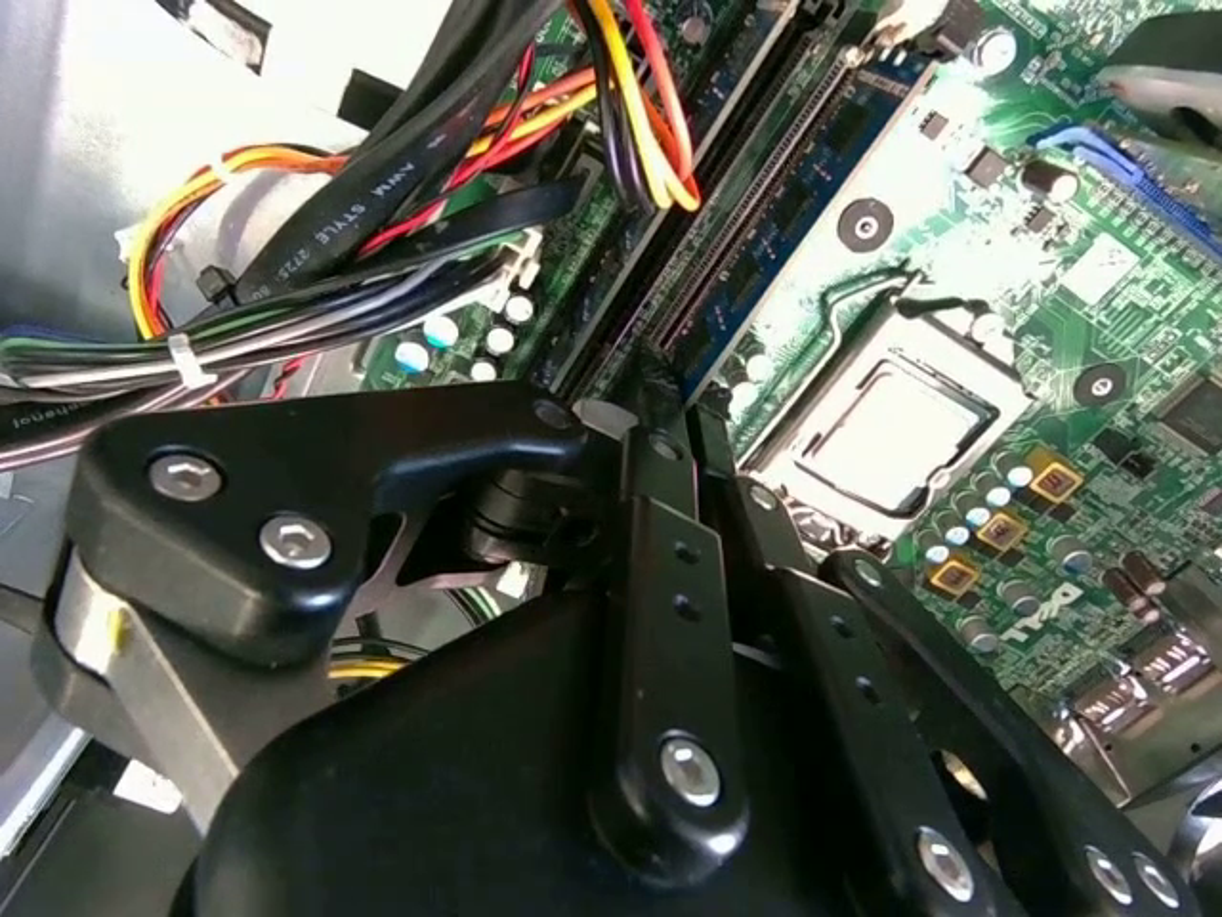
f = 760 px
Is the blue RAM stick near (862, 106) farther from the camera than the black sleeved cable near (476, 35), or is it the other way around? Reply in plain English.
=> It's the blue RAM stick.
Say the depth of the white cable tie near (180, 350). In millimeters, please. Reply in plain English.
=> It's 106 millimeters away.
